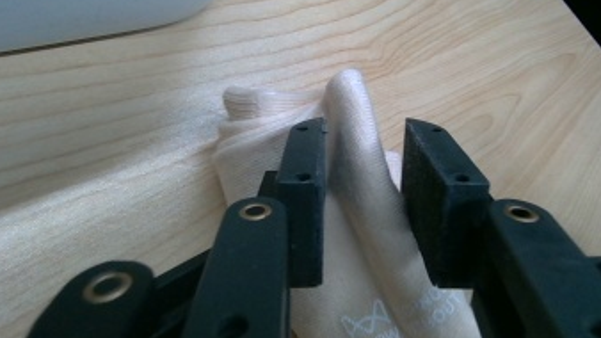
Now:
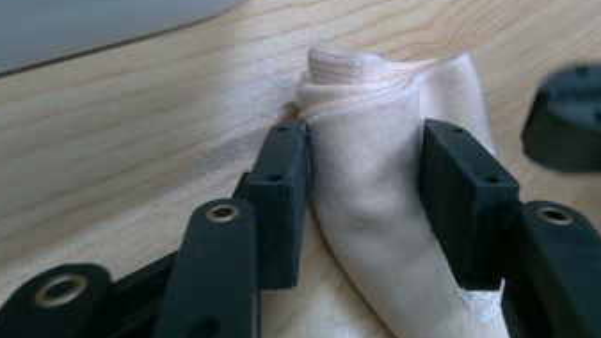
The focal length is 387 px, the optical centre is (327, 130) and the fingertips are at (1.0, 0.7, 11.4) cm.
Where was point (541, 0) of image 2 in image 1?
[473, 32]
